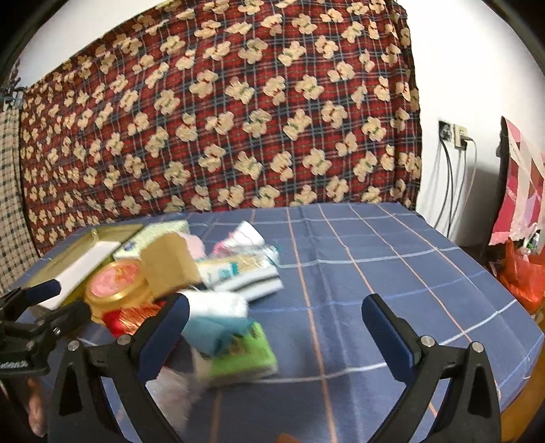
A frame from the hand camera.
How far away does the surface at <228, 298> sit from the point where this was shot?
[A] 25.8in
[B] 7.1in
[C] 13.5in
B
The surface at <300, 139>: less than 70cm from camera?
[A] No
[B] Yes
B
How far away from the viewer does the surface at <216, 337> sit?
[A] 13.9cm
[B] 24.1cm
A
